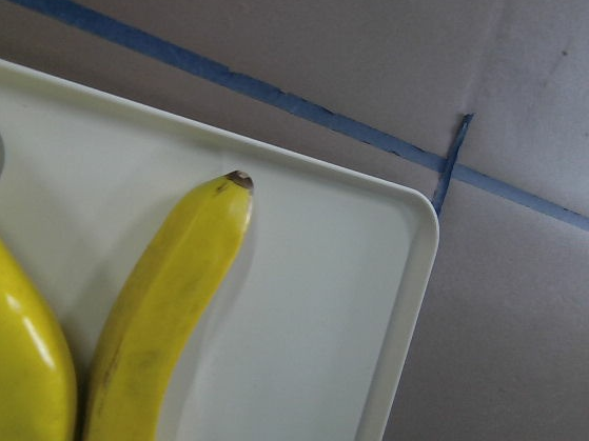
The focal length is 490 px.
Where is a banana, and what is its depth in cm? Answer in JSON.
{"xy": [184, 262], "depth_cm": 21.4}
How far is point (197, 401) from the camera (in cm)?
26.5
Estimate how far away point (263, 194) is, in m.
0.27
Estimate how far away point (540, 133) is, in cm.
35.9
